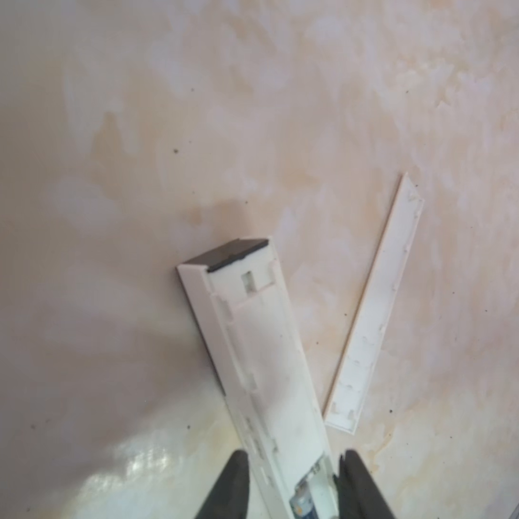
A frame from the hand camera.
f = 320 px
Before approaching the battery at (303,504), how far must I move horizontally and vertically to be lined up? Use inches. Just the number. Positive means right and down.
[+0.2, +1.8]
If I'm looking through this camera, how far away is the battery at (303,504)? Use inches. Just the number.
5.1
